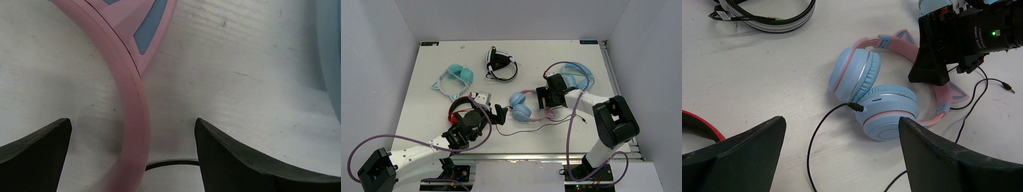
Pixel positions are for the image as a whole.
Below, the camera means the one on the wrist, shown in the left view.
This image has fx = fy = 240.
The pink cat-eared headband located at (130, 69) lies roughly 4.6 cm from the fingertips.
